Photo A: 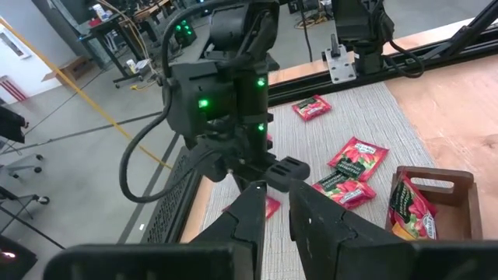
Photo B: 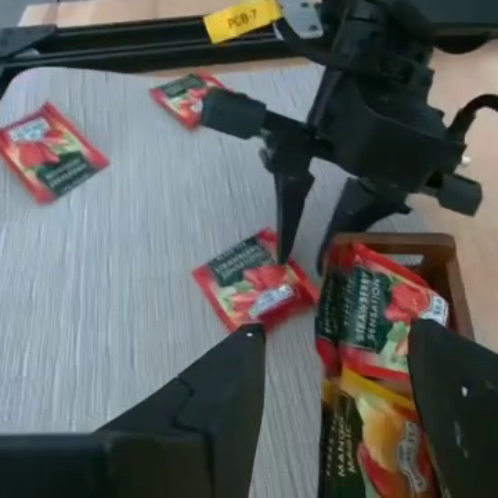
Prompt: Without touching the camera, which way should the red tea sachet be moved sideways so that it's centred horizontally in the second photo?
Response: right

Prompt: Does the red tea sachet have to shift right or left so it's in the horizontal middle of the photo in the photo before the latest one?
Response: left

